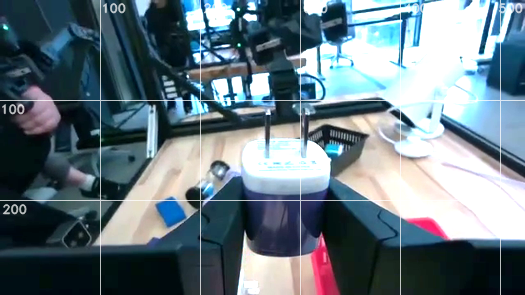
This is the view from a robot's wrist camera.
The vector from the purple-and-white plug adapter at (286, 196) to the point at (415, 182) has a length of 460 mm.
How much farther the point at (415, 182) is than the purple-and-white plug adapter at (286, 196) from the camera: 374 mm.
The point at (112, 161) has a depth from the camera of 2446 mm.
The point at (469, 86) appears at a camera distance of 3016 mm.
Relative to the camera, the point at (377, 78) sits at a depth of 3725 mm.
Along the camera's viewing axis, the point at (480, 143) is 528 mm out.
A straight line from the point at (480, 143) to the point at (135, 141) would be 867 mm long.
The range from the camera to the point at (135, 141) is 810 mm.
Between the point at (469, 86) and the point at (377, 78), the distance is 1072 mm.
